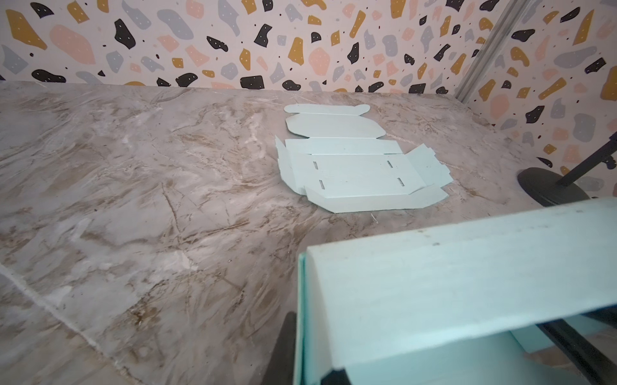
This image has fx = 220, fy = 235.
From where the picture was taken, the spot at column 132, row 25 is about 16.3 inches away.
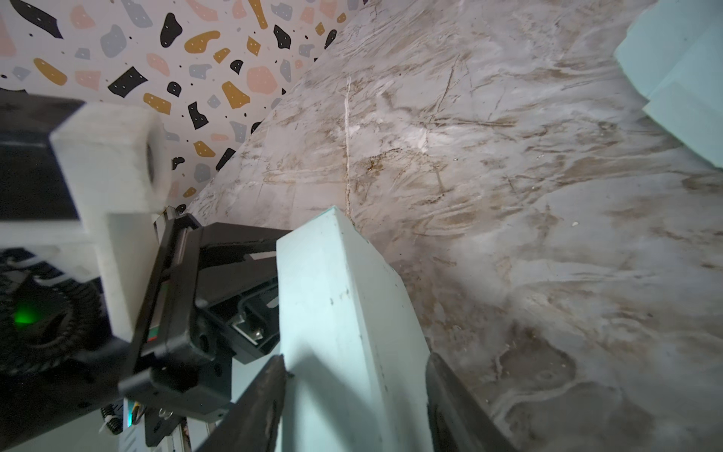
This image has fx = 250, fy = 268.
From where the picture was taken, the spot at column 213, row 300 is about 4.5 inches away.
